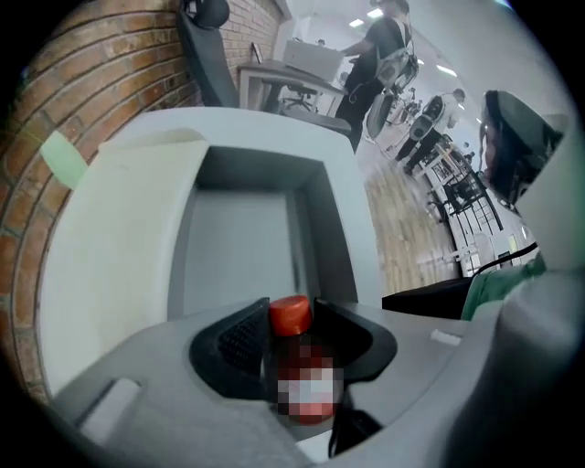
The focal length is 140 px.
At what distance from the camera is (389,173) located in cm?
181.9

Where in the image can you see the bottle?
[297, 356]

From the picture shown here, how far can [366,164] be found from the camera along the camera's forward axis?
173.1cm

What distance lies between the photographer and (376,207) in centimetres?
137.2

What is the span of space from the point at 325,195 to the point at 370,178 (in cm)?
190.1

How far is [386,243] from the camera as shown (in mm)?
1179

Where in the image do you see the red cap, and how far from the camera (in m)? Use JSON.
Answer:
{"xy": [290, 314], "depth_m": 0.086}

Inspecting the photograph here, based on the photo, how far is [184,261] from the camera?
107mm

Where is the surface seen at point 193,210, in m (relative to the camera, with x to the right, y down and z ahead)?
(-0.104, -0.023, 0.129)

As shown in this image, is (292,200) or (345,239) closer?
(345,239)

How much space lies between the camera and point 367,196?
1.410 metres

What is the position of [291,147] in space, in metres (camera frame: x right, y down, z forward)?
(0.001, -0.149, 0.219)

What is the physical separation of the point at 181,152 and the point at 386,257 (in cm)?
143.8

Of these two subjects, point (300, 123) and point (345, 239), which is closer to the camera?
point (345, 239)

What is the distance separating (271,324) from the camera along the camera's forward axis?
0.090 m

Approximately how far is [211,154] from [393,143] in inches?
168.55

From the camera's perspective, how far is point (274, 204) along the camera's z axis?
0.161 m

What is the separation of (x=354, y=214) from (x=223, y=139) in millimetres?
243

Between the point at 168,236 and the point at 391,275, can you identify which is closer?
the point at 168,236
